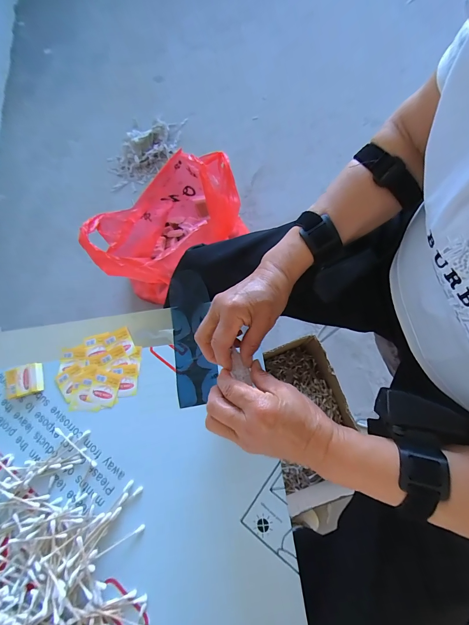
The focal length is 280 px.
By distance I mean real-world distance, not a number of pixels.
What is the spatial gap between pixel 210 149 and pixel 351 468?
3.944 ft

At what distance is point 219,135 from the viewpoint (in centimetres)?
116.9

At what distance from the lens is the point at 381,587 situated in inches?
12.80

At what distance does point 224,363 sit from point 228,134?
1.14 meters

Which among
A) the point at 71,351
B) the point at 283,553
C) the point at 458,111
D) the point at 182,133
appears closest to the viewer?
the point at 458,111

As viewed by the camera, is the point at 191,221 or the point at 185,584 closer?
the point at 185,584

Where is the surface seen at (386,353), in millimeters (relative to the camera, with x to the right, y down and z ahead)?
(232, 63, 436)

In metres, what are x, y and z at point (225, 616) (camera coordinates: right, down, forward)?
(-0.010, 0.339, 0.318)

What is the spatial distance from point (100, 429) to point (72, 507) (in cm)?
9.1

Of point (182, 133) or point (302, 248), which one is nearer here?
point (302, 248)

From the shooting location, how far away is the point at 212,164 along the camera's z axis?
0.78m

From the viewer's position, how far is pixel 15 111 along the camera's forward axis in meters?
1.25

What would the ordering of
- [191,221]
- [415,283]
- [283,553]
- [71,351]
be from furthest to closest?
[191,221]
[71,351]
[283,553]
[415,283]

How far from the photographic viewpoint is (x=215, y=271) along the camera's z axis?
0.42 meters

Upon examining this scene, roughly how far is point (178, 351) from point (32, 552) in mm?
286

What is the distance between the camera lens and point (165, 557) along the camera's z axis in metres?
0.34

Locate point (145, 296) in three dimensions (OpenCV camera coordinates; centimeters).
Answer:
(-27.2, -5.0, 87.5)

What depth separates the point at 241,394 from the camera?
27.2 centimetres

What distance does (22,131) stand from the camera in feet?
4.00

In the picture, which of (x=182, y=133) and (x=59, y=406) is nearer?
(x=59, y=406)

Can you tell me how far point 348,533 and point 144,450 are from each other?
1.029ft

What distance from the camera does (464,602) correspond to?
287mm

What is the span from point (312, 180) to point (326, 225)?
0.91 m
